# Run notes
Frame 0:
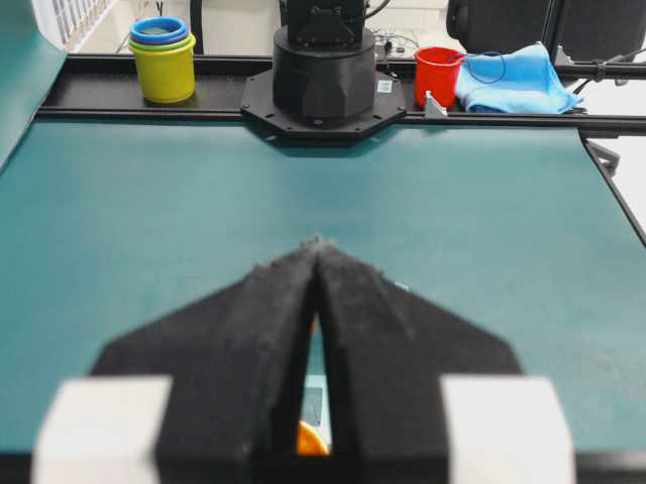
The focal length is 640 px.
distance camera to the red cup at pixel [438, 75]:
0.72 m
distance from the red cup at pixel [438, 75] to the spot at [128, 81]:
0.39 m
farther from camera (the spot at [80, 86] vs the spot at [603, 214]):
the spot at [80, 86]
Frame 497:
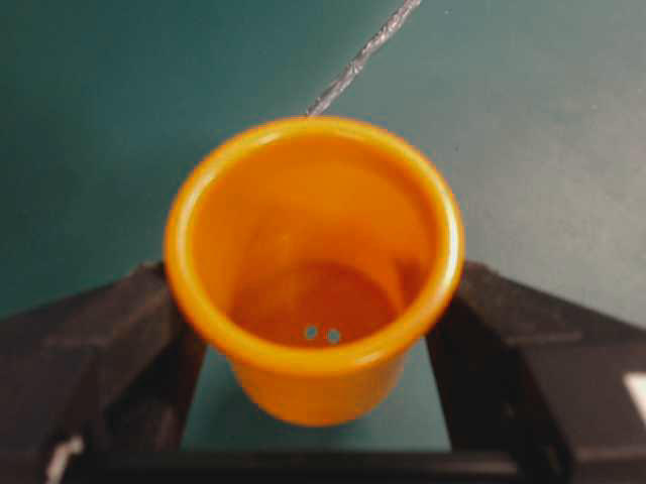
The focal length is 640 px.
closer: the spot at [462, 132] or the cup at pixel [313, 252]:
the cup at pixel [313, 252]
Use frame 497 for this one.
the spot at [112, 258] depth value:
0.21 m
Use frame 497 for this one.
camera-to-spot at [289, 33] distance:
0.27 m
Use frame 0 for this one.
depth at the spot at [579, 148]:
0.69 m
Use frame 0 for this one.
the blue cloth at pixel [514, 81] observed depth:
0.79 m
